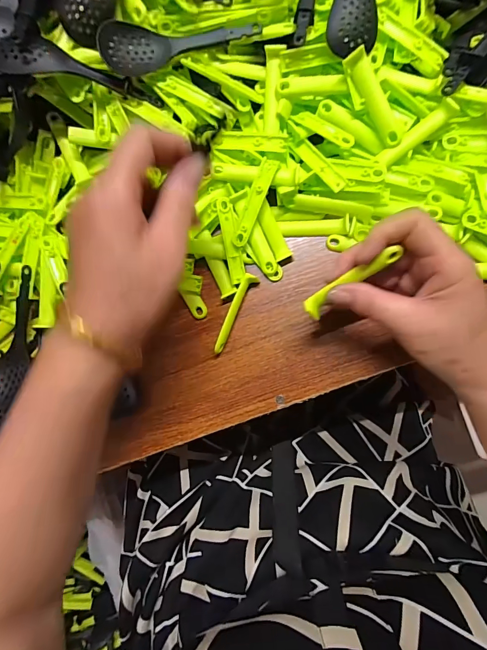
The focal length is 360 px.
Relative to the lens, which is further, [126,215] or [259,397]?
[259,397]

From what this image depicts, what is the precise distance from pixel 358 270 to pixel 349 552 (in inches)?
9.41

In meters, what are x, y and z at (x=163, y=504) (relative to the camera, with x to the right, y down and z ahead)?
(-0.091, 0.203, 0.405)

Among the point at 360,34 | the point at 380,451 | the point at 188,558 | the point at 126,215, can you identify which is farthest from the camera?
the point at 380,451

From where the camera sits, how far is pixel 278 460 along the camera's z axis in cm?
38.7

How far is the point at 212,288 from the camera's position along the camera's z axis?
33.5 centimetres

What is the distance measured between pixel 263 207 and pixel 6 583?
12.59 inches

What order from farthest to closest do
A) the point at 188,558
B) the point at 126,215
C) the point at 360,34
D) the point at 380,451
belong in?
1. the point at 380,451
2. the point at 188,558
3. the point at 360,34
4. the point at 126,215

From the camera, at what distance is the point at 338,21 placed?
0.28 meters

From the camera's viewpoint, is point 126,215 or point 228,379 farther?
point 228,379

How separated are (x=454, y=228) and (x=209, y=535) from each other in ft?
1.18

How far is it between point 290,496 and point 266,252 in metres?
0.23

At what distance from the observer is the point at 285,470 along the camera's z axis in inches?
14.78

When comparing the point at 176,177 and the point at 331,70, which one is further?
the point at 331,70

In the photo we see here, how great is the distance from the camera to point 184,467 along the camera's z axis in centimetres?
40.0

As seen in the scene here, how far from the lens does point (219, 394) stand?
0.33 metres

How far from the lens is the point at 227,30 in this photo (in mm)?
294

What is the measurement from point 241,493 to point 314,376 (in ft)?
0.49

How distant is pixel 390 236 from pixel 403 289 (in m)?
0.05

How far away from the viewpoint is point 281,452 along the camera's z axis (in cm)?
39.5

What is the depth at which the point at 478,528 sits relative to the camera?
0.42 metres

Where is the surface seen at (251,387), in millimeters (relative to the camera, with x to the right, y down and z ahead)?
(7, 57, 323)

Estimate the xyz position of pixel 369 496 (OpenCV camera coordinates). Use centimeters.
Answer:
(12.4, 16.9, 35.2)
